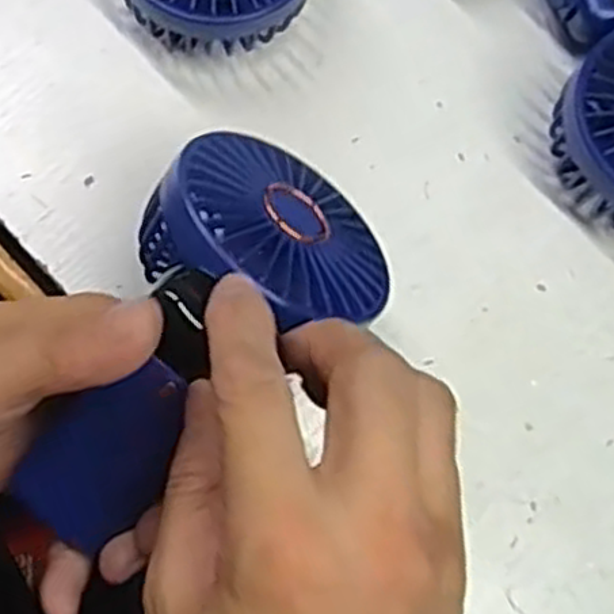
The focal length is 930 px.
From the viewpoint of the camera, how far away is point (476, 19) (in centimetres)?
43.6

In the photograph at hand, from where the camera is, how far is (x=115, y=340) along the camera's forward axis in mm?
237

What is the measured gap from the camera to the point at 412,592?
223 millimetres

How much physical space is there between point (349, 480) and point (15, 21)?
27.7 centimetres

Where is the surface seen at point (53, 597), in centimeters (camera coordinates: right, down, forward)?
(-8.3, 9.4, 29.4)

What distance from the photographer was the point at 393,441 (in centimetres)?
23.2

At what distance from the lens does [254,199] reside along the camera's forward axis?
315 millimetres

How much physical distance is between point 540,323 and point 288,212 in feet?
0.482

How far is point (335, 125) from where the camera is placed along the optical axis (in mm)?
414

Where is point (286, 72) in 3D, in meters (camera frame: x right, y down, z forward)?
(-0.010, -0.104, 0.415)

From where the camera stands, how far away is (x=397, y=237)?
0.409 m

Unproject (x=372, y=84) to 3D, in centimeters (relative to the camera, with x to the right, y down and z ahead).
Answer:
(2.7, -9.9, 42.1)

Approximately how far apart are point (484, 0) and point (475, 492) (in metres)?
0.218

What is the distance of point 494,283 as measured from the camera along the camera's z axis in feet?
1.358

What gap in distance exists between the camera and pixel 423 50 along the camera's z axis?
1.405 ft
